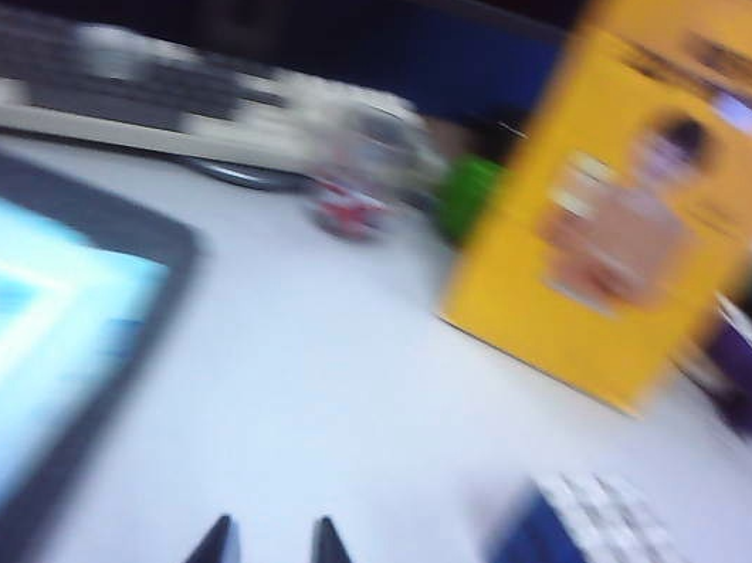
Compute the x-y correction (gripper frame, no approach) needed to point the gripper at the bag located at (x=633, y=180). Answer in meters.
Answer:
0.186 m to the right; 0.065 m down
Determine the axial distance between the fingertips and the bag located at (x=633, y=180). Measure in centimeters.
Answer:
About 30.9 cm
